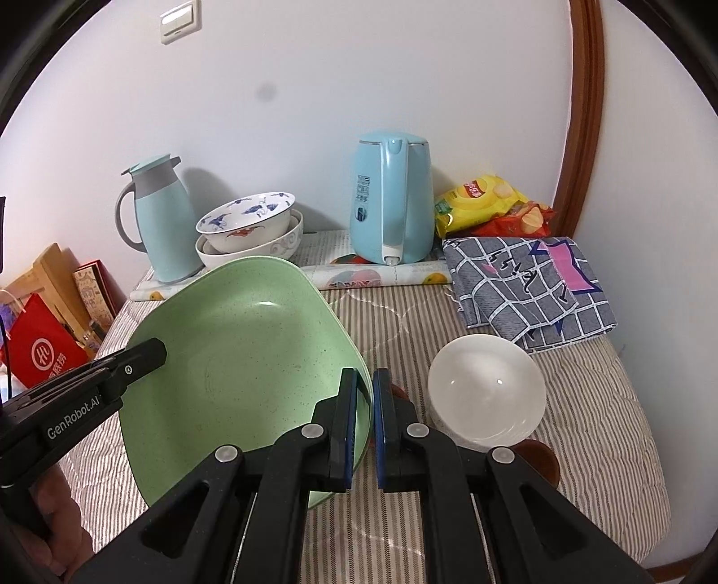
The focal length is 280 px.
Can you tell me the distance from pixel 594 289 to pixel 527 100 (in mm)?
393

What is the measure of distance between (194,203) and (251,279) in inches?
19.02

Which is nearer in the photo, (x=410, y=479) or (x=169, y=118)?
(x=410, y=479)

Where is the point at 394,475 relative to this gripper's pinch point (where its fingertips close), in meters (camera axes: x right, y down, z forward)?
(0.007, 0.009, -0.064)

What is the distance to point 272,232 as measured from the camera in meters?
0.399

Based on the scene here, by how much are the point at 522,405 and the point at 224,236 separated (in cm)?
43.8

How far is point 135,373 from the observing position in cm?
11.6

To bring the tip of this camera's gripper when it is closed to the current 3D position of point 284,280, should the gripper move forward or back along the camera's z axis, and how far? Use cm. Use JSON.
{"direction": "forward", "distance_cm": 2.7}

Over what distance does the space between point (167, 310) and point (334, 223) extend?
450 mm

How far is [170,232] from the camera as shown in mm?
395

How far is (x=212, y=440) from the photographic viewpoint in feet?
0.427

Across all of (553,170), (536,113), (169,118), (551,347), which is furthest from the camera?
(553,170)

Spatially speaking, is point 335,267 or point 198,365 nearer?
point 198,365

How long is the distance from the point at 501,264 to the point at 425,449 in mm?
360

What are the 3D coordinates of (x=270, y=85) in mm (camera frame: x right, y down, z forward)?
(-168, -392, 354)

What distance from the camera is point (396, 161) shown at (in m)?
0.302

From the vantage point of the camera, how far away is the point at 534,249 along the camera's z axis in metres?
0.360

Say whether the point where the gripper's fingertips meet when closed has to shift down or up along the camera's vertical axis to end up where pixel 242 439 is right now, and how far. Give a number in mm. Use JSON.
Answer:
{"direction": "down", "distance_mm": 38}

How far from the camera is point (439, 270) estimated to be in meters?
0.400

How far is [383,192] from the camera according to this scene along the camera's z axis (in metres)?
0.321

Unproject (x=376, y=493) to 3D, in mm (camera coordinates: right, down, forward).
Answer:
(11, 173, 215)

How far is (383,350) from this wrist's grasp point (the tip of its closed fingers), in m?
0.210

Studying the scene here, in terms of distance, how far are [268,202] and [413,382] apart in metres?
0.419

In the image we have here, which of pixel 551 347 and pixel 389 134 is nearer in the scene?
pixel 551 347

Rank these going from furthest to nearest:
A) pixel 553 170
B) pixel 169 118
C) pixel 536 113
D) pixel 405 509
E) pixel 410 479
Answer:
pixel 553 170 > pixel 536 113 > pixel 169 118 > pixel 405 509 > pixel 410 479

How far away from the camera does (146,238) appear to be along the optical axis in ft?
1.245

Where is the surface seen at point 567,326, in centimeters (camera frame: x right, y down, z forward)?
(30.1, 2.9, 33.1)
